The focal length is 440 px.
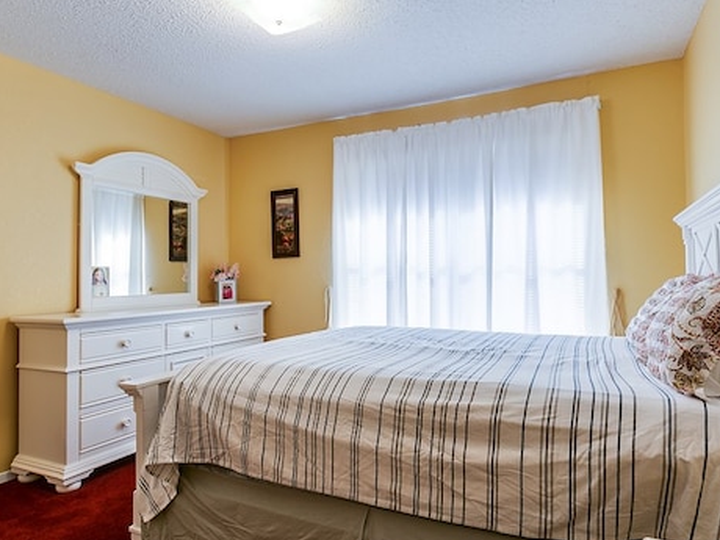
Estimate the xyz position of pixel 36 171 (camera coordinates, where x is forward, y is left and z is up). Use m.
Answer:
(2.82, 2.02, 0.62)

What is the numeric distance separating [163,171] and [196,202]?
40 centimetres

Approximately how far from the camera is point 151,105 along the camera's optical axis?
3.49m

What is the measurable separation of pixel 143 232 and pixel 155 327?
0.85 meters

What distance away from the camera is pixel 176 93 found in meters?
3.25

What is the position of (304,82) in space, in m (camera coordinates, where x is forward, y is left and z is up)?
(3.06, 0.38, 1.29)

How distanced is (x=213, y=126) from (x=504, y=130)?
251 cm

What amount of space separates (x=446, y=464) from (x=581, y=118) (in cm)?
257

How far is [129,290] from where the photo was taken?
3.26 m

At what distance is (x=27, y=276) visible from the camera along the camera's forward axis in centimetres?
276

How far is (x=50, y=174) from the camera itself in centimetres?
289

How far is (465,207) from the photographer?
10.6 feet

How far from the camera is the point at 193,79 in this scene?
9.87ft

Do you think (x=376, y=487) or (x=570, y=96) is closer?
(x=376, y=487)

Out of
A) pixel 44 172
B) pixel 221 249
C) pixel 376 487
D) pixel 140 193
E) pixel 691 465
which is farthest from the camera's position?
pixel 221 249

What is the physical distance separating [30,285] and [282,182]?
80.1 inches

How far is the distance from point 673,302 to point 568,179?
1.74m

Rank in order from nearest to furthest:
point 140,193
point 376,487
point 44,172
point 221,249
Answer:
point 376,487 → point 44,172 → point 140,193 → point 221,249

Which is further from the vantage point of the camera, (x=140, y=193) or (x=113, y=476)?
(x=140, y=193)

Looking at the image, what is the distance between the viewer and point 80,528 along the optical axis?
2055 mm

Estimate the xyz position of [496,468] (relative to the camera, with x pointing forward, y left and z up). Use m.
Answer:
(1.17, -0.37, -0.53)

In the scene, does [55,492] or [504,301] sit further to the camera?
[504,301]

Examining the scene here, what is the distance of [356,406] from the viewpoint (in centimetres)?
139
